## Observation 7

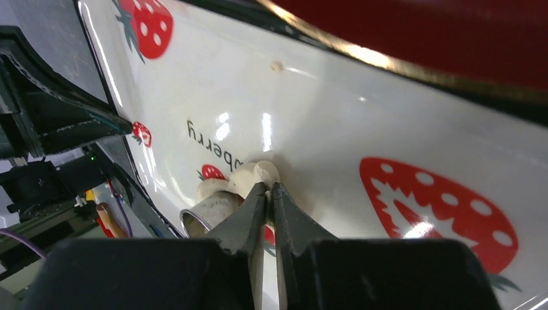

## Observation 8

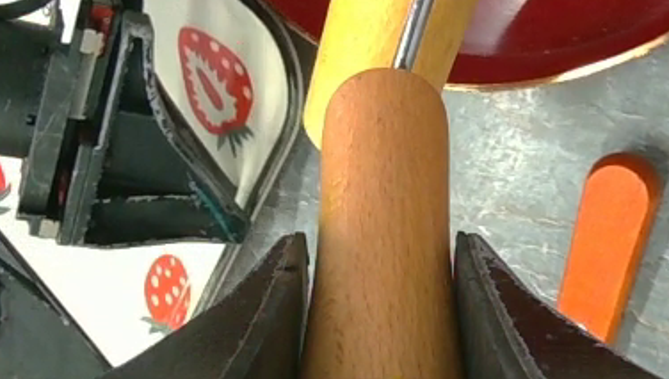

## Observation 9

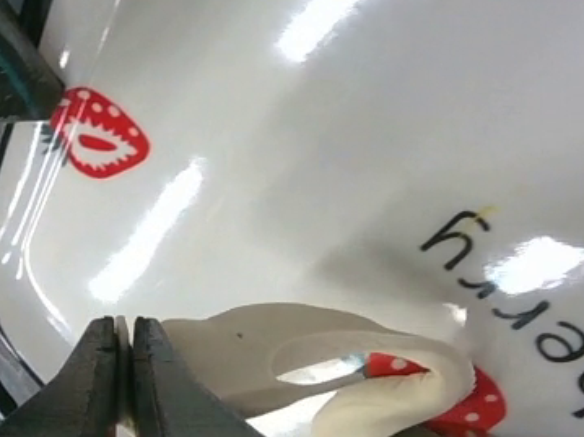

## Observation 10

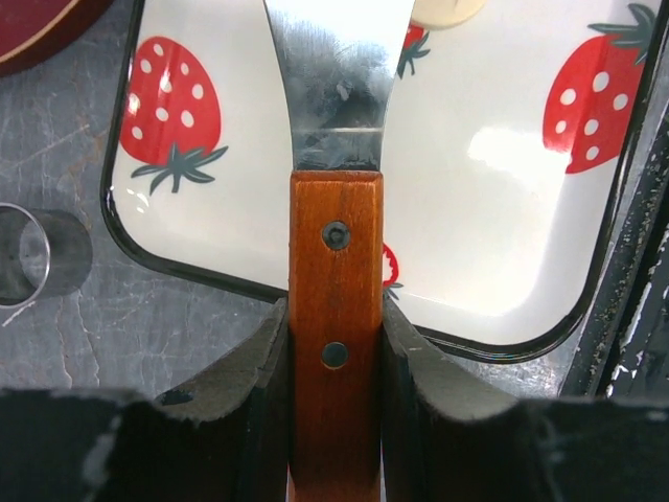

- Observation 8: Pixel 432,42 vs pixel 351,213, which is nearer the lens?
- Pixel 351,213
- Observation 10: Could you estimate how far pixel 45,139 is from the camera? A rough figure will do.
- About 286 millimetres
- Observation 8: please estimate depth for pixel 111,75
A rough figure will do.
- About 300 millimetres
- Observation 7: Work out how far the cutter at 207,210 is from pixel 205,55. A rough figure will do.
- About 102 millimetres
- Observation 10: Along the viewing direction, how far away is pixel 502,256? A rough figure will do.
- About 229 millimetres
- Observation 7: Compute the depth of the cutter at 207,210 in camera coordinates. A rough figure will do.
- About 193 millimetres
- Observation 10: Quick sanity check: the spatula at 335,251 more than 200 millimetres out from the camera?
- No
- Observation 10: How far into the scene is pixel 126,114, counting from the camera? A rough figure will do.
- About 258 millimetres
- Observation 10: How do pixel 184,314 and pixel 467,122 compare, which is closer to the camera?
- Pixel 467,122
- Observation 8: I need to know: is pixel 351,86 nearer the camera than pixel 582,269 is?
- Yes
